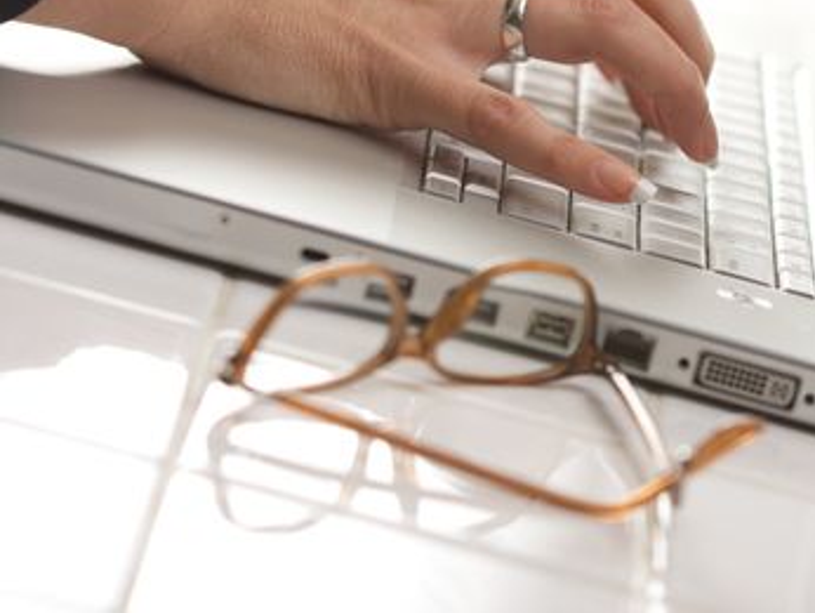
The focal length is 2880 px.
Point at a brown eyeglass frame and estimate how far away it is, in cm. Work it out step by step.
Pixel: (446, 331)
Edge pixels: (257, 317), (752, 439)
Size in pixels = √((752 - 257)² + (439 - 317)²) = 510 px
Real size ≈ 11.6 cm
Depth = focal length · real size / size in pixels = 2880 · 11.6 / 510 = 65.5 cm
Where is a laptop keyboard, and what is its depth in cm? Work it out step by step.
Pixel: (686, 194)
Edge pixels: (408, 137), (804, 199)
Size in pixels = √((804 - 408)² + (199 - 137)²) = 401 px
Real size ≈ 10.6 cm
Depth = focal length · real size / size in pixels = 2880 · 10.6 / 401 = 76.1 cm
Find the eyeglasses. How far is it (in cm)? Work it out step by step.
Pixel: (474, 364)
Edge pixels: (257, 317), (757, 430)
Size in pixels = √((757 - 257)² + (430 - 317)²) = 513 px
Real size ≈ 12.0 cm
Depth = focal length · real size / size in pixels = 2880 · 12.0 / 513 = 67.4 cm
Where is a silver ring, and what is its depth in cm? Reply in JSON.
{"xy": [514, 24], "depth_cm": 74.6}
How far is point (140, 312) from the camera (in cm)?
66.6
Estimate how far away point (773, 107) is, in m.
0.844
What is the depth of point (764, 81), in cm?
86.4
